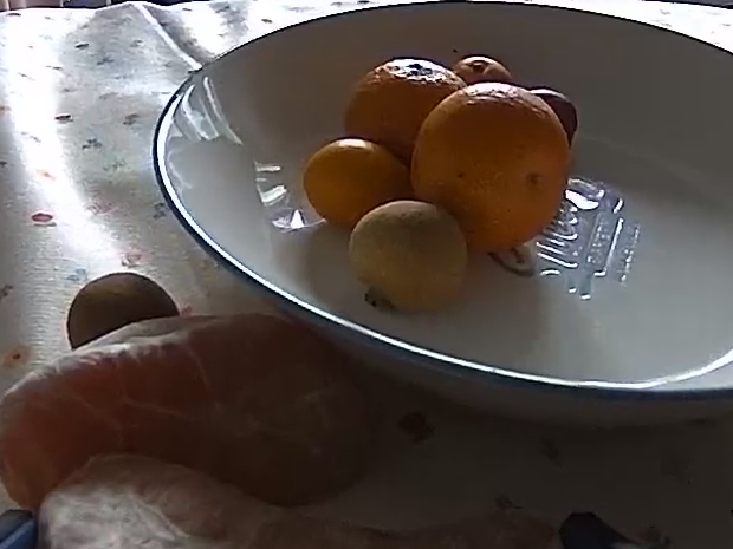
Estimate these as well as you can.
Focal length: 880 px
What would you say the width of the dull brownish-yellow round fruit located at (403, 249) is? Roughly is fine.
Answer: 1 inch
Which is the far one, the large orange located at (494, 148) or the peeled pomelo segment located at (245, 399)?
Options: the large orange | the peeled pomelo segment
Answer: the large orange
Can you tell how far the white plate located at (731, 249) is from the camera?
Options: 9 inches | 5 inches
Answer: 9 inches
